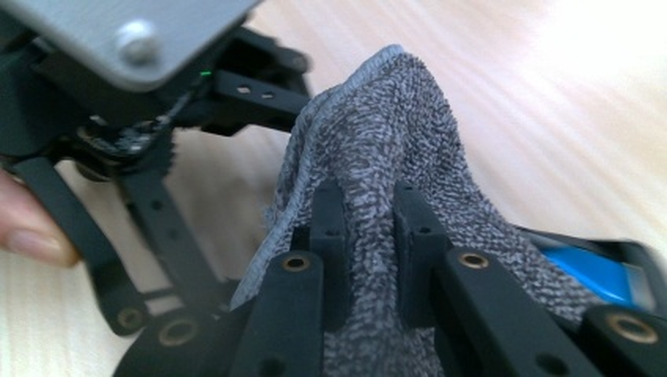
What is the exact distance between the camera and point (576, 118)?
0.199 m

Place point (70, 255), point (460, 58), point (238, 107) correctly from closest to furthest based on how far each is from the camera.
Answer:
1. point (70, 255)
2. point (238, 107)
3. point (460, 58)

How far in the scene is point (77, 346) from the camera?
0.145 metres

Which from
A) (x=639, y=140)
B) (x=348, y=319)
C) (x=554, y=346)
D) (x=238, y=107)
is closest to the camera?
(x=554, y=346)

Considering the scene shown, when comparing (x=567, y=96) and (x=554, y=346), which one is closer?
(x=554, y=346)

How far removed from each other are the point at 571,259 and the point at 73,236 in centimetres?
16.3

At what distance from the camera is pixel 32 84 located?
0.284 feet

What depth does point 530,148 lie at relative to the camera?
189 millimetres

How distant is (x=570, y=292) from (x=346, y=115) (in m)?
0.067

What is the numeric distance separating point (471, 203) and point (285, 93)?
0.285 ft

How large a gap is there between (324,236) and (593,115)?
8.29 inches

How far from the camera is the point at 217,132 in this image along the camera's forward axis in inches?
6.44

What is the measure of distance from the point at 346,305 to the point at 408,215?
0.075 feet

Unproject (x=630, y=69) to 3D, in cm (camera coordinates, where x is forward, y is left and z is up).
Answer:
(21.7, -19.0, 7.6)

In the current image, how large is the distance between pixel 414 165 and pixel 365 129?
1.9cm

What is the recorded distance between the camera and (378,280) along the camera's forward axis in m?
0.071

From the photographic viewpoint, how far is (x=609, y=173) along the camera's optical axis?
17.9 centimetres

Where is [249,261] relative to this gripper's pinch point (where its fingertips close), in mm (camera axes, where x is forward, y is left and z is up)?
(49, 48, -28)

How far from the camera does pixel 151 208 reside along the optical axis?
10.5 centimetres

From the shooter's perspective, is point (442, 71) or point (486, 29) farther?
point (486, 29)

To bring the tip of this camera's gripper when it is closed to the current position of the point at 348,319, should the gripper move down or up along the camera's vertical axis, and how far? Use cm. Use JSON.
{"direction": "down", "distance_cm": 1.9}

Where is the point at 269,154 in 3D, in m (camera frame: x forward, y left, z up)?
(0.193, 0.036, 0.019)

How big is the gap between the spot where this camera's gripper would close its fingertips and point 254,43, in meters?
0.077

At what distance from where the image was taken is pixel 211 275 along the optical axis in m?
0.106

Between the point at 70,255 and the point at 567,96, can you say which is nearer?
the point at 70,255

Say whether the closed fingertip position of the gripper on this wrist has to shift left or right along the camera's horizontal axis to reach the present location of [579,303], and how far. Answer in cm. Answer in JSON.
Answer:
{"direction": "right", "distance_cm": 4.4}

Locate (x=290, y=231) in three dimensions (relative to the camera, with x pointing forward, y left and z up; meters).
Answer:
(0.091, 0.011, -0.012)
